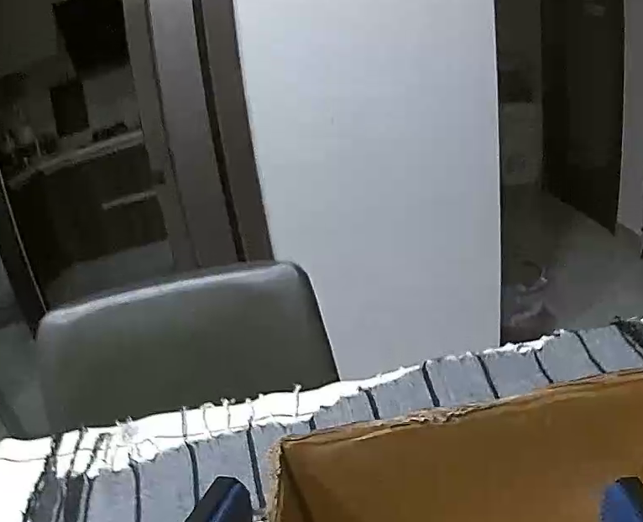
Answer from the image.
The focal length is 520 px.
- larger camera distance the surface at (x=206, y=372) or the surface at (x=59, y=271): the surface at (x=59, y=271)
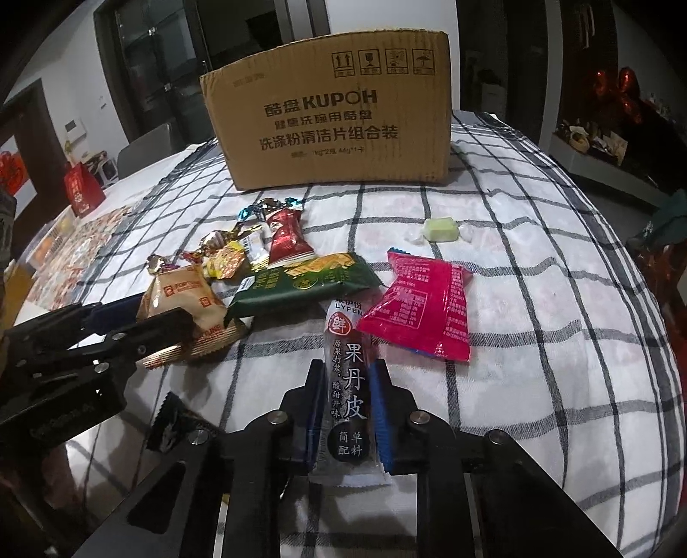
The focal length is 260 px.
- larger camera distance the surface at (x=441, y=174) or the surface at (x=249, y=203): the surface at (x=249, y=203)
